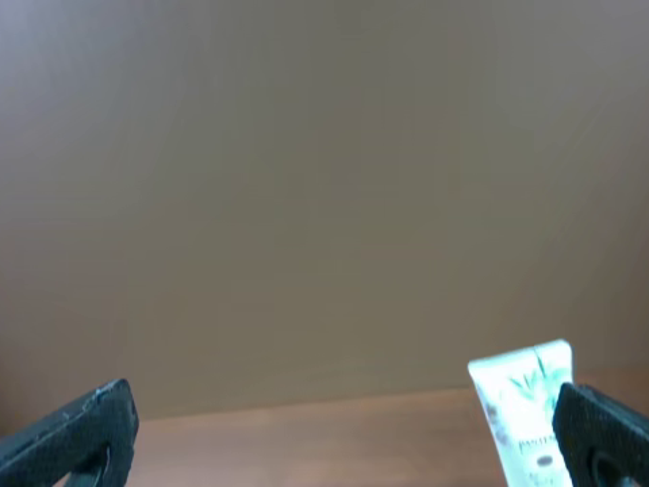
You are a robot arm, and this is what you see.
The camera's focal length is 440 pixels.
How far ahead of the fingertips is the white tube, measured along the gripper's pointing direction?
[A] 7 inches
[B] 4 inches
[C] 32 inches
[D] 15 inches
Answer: [A]
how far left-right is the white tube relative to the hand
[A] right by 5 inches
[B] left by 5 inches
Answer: [A]
